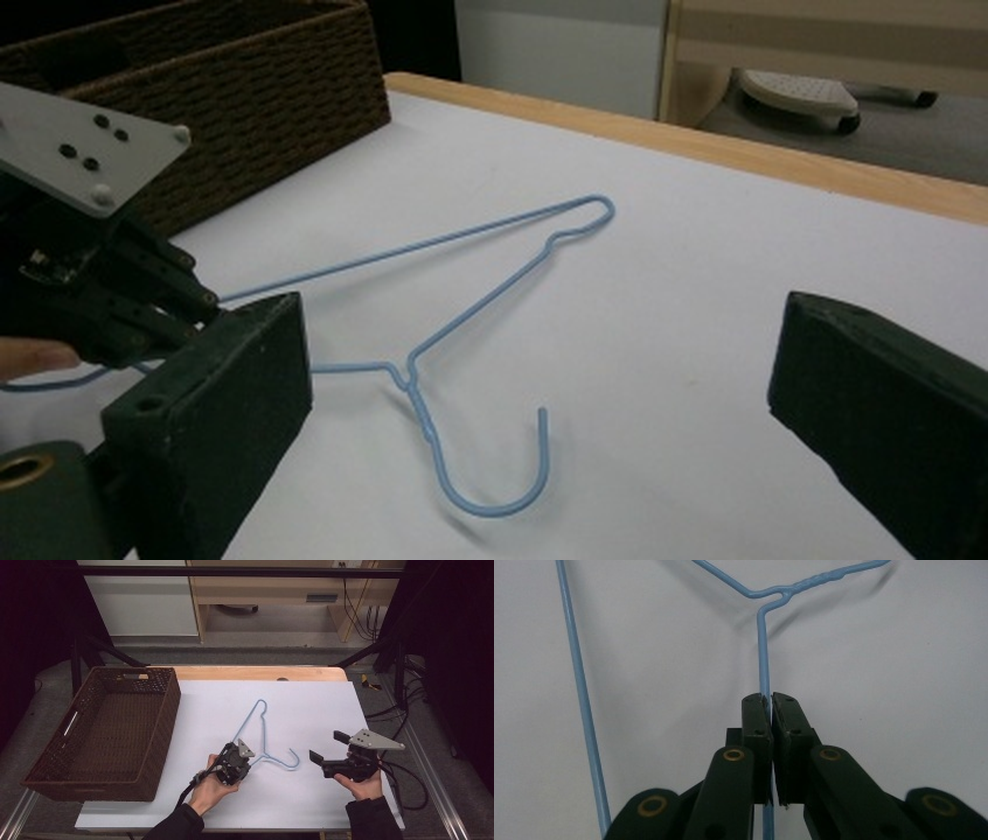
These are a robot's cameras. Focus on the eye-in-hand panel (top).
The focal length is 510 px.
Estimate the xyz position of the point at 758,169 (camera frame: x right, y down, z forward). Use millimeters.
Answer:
(223, -93, 424)

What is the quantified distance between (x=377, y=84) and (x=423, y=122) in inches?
2.27

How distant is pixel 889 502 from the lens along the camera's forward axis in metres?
0.072

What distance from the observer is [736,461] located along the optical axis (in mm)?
223

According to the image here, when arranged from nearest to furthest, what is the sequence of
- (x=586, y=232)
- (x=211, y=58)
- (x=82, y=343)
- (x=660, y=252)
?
1. (x=82, y=343)
2. (x=660, y=252)
3. (x=586, y=232)
4. (x=211, y=58)

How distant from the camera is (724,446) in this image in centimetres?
22.9

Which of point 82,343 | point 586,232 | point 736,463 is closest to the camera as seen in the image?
point 82,343

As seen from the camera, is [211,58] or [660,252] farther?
[211,58]

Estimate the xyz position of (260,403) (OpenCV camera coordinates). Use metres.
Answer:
(-0.034, 0.018, 0.073)

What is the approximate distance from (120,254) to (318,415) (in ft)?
0.389

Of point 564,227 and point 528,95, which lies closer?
point 564,227

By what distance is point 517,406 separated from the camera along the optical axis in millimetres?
258

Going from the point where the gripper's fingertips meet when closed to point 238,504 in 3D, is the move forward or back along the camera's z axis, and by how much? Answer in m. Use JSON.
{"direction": "back", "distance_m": 0.044}

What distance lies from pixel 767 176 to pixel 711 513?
12.11 inches

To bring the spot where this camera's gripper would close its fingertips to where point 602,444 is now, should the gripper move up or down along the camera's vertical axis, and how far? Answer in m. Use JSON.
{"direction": "down", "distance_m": 0.070}

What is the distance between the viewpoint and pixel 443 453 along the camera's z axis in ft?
0.795

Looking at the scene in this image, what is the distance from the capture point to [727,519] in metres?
0.205

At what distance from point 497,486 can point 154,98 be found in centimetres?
36.9

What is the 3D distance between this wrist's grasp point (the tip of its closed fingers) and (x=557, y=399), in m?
0.157

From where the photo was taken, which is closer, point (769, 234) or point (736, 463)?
point (736, 463)

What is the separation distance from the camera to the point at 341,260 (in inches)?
14.54

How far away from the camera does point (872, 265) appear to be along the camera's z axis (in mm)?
307

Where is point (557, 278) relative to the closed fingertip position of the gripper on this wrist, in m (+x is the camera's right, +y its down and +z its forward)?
(0.033, -0.007, 0.217)

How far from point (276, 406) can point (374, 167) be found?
1.392 ft

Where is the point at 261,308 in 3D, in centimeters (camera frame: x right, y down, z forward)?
(-3.7, 0.5, 8.0)

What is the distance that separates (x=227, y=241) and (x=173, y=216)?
0.050 m

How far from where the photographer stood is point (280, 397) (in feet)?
0.258
